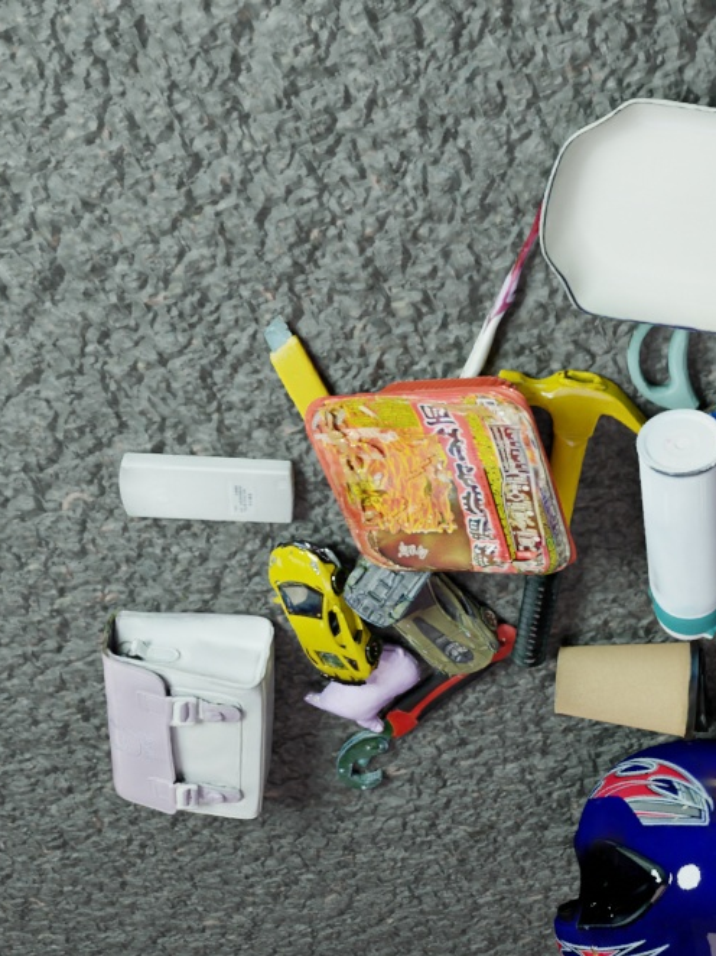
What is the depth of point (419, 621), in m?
1.13
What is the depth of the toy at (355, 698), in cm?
121.2
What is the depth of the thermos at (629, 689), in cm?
120.0
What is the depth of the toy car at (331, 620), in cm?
112.9
